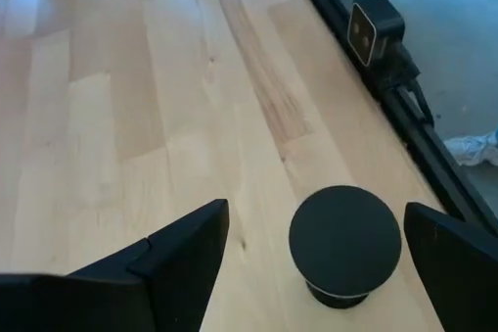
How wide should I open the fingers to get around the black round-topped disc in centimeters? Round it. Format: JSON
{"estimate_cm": 4}
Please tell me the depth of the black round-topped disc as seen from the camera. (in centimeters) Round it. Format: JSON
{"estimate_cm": 13}
